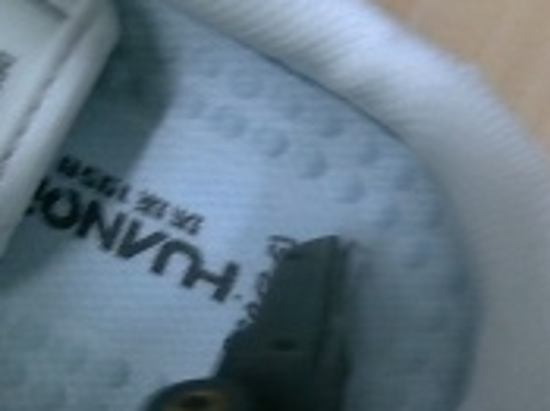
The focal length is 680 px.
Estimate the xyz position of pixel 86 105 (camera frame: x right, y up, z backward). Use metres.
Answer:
(-0.037, 0.020, -0.146)

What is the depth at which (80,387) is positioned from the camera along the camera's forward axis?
0.454 feet

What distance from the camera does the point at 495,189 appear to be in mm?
94

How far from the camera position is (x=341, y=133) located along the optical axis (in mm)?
142

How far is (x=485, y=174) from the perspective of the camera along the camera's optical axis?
0.096 metres

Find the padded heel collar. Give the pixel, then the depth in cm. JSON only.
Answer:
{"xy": [529, 236], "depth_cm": 8.7}

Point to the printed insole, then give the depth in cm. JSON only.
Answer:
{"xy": [183, 236], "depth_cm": 14.3}

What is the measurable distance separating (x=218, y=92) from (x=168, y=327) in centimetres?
4.9

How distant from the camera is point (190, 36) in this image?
14.6 cm

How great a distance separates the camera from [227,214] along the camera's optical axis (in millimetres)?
143

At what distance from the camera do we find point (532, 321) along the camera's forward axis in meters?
0.081

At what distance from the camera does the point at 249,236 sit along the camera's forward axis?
0.142m

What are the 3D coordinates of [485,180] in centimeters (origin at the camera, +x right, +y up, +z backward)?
(3.0, 0.4, -9.5)

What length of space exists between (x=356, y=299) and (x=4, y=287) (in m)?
0.070

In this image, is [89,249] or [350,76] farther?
[89,249]

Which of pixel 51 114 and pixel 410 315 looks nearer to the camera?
pixel 51 114

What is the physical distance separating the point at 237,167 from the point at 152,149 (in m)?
0.018

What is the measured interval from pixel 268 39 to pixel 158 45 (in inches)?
1.31
